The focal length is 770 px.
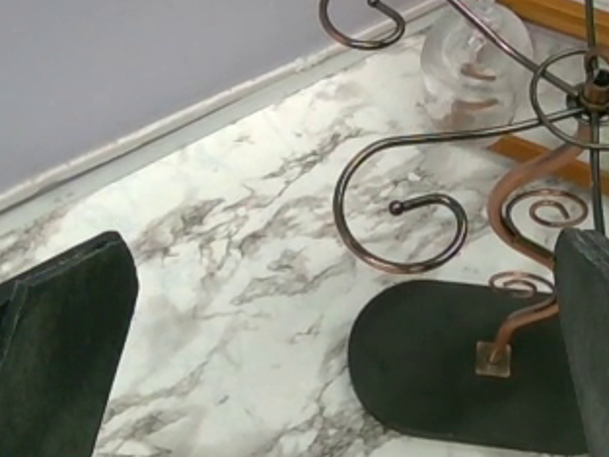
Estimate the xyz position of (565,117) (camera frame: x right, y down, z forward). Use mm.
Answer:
(112, -47, 315)

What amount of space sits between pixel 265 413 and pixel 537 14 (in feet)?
1.206

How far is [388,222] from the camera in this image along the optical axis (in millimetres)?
659

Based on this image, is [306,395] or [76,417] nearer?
[76,417]

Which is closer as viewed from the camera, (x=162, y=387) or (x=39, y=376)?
(x=39, y=376)

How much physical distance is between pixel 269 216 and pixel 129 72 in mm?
176

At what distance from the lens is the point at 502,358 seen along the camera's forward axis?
0.565 metres

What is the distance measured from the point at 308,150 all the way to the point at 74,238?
0.708 ft

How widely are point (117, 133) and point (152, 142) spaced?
0.033 meters

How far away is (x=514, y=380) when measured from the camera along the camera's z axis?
1.843 feet

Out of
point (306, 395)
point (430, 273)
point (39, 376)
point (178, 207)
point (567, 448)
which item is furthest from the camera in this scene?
point (178, 207)

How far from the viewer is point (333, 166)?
0.692m

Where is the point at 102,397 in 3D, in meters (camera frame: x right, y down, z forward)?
(-0.034, 0.029, 0.138)

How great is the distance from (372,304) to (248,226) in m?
0.136

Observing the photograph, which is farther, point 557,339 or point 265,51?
point 265,51

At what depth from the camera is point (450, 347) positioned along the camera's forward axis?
22.77 inches

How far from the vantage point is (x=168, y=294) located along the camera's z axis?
0.643 m

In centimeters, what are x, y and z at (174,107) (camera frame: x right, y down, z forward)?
(-12.3, -11.6, 73.7)

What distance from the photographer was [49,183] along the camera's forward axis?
0.710 meters

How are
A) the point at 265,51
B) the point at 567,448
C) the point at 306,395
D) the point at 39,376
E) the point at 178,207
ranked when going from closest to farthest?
the point at 39,376 → the point at 567,448 → the point at 306,395 → the point at 178,207 → the point at 265,51

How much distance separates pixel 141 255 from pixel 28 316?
562 mm

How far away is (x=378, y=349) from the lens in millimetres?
582

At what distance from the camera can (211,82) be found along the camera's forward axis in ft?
2.414
